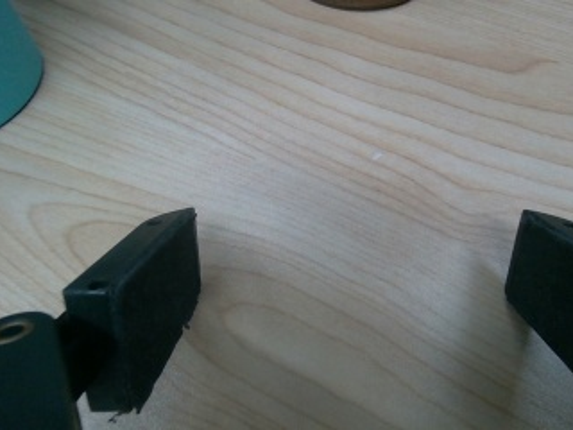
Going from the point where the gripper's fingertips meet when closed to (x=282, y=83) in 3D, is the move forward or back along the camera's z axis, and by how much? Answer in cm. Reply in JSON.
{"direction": "forward", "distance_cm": 2.7}

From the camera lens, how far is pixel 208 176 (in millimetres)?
123

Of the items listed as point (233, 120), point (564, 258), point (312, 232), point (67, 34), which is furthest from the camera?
point (67, 34)

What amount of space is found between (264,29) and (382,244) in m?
0.098

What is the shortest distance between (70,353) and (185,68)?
113 millimetres

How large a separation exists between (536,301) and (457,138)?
6.2 cm

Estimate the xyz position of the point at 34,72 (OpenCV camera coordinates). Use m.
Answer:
(-0.088, -0.050, 0.142)

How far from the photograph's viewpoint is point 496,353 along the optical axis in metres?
0.093

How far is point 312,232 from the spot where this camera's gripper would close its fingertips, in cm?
1.0

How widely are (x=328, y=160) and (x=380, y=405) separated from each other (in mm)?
71

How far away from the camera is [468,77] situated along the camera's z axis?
0.134 m

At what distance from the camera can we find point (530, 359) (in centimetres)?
9.1

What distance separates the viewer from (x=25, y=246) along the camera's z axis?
116 millimetres

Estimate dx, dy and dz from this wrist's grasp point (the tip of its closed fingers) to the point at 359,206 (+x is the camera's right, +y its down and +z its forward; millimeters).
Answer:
(5, -11, 3)

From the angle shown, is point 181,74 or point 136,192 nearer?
point 136,192

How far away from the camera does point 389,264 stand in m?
0.105

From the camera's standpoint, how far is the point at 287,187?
119mm

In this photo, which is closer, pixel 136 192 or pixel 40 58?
pixel 136 192

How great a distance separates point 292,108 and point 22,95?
0.302ft

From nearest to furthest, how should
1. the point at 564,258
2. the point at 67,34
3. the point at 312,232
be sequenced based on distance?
the point at 564,258, the point at 312,232, the point at 67,34

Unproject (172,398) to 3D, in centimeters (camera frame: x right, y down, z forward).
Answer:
(-2.7, 4.4, 9.4)

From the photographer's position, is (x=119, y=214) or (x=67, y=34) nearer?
(x=119, y=214)

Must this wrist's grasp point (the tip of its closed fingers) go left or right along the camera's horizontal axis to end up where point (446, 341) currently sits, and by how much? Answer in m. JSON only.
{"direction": "right", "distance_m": 0.023}

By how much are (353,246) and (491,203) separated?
44 millimetres

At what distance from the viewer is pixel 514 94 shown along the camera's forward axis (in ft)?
0.426

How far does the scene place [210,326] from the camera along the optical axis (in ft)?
0.332

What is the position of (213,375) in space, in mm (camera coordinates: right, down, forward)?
(-17, 39, 96)
